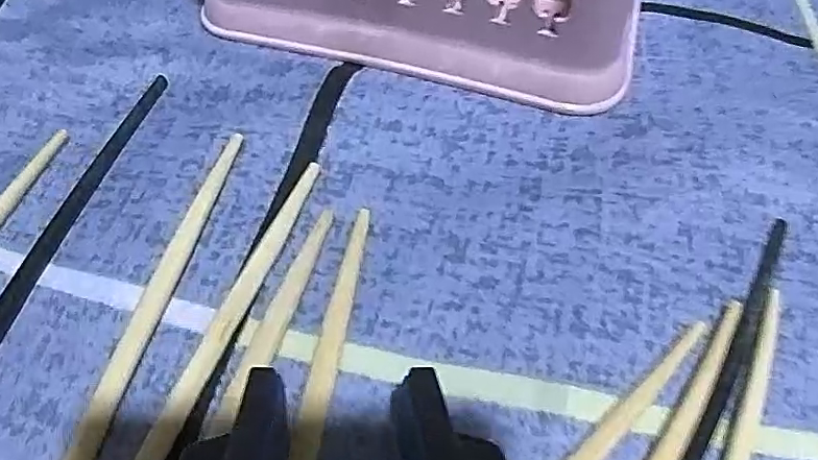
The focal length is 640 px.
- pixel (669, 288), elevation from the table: 0.0 in
